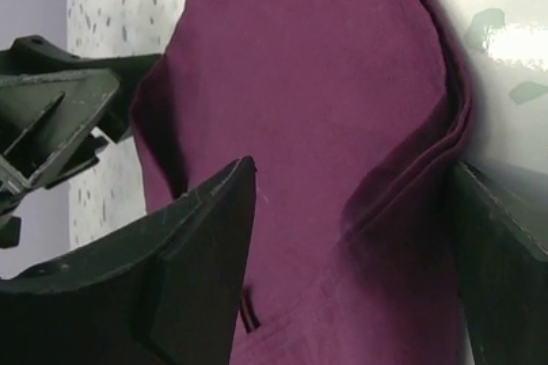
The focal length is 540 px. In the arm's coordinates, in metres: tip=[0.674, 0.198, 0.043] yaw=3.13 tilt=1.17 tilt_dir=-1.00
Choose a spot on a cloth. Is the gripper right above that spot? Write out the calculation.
Cloth: pixel (309, 61)
Where the gripper would land: (387, 168)
Gap right in the image ~ -0.051 m
Gap up in the image ~ 0.034 m
Image right, in the arm's axes = (cos(yaw), sin(yaw)) = (cos(3.13), sin(3.13)) = (-1.000, 0.012)
Image up, in the arm's axes = (-sin(yaw), cos(yaw)) = (-0.012, -1.000)
Move = gap right * image right + gap up * image up = -0.051 * (-1.000, 0.012) + 0.034 * (-0.012, -1.000) = (0.051, -0.035) m
Goal = tip + move = (0.674, 0.198) + (0.051, -0.035) = (0.725, 0.163) m
Length of the move = sqrt(0.051**2 + (-0.035)**2) = 0.062 m
Lined up (within 0.02 m)? 0.062 >= 0.02, so no
